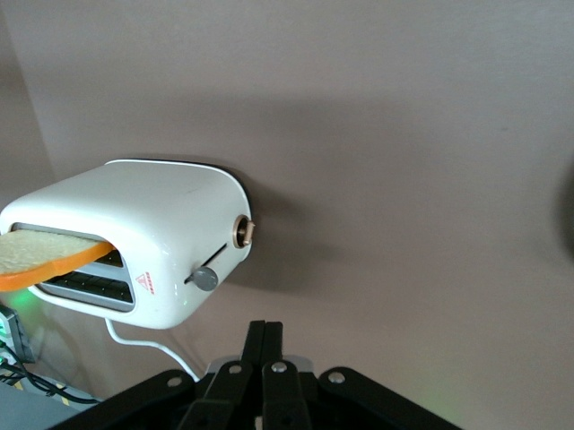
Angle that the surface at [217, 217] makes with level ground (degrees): 89 deg
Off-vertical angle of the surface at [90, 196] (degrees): 2 deg
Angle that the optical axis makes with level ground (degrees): 59 deg
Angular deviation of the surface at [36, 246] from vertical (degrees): 5 deg
